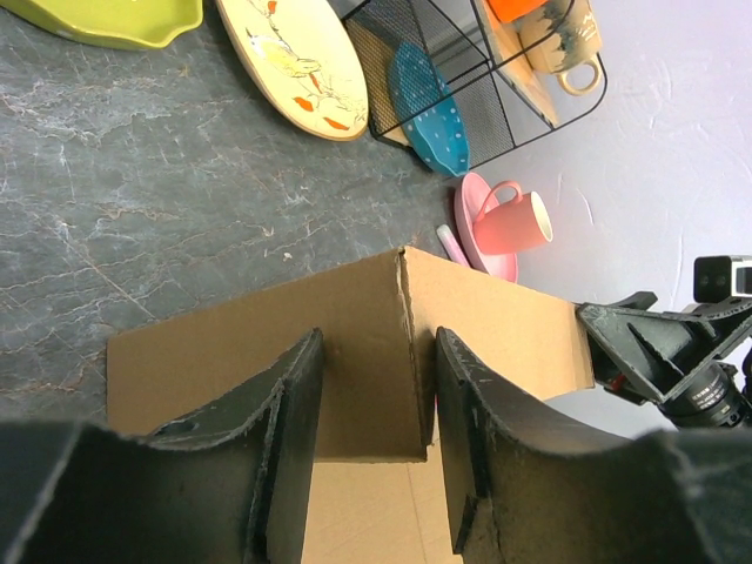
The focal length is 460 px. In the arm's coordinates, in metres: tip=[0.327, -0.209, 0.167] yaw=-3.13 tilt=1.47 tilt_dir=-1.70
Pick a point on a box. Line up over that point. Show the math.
Box: pixel (380, 306)
Where the gripper would land: (377, 341)
Error right in the picture ~ -0.010 m
Error up in the picture ~ 0.006 m
Picture right, in the arm's axes = (cos(yaw), sin(yaw)) = (cos(-3.13), sin(-3.13)) = (-1.000, -0.012)
Picture up, in the arm's axes = (-sin(yaw), cos(yaw)) = (0.012, -1.000)
Move = error right * picture right + error up * picture up = -0.010 * (-1.000, -0.012) + 0.006 * (0.012, -1.000) = (0.010, -0.006) m
New position = tip + move = (0.327, -0.209) + (0.010, -0.006) = (0.337, -0.215) m
Length of the move = sqrt(0.010**2 + (-0.006)**2) = 0.012 m
Lined up to begin with (within 0.02 m)? 0.012 < 0.02, so yes
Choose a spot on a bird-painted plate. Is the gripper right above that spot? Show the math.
Bird-painted plate: pixel (296, 52)
Where the gripper would land: (377, 341)
Error right in the picture ~ 0.058 m (as if seen from straight overhead; perspective puts the point's pixel left of the landing spot)
Error up in the picture ~ 0.359 m
Picture right, in the arm's axes = (cos(yaw), sin(yaw)) = (cos(-3.13), sin(-3.13)) = (-1.000, -0.012)
Picture up, in the arm's axes = (-sin(yaw), cos(yaw)) = (0.012, -1.000)
Move = error right * picture right + error up * picture up = 0.058 * (-1.000, -0.012) + 0.359 * (0.012, -1.000) = (-0.054, -0.360) m
New position = tip + move = (0.327, -0.209) + (-0.054, -0.360) = (0.273, -0.569) m
Length of the move = sqrt((-0.054)**2 + (-0.360)**2) = 0.364 m
Lined up (within 0.02 m)? 0.364 >= 0.02, so no
